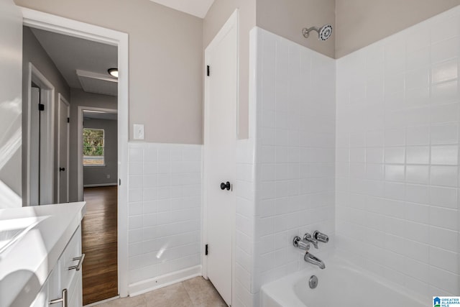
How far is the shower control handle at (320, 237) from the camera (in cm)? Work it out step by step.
Edge pixels: (313, 233), (328, 240)
True size ≈ 12.9 cm
Size in pixels = √((328 − 313)² + (240 − 233)²) = 17 px
Focal length ≈ 210 px
Distance = focal length × true size ÷ size in pixels = 210 × 12.9 ÷ 17 = 159.4 cm
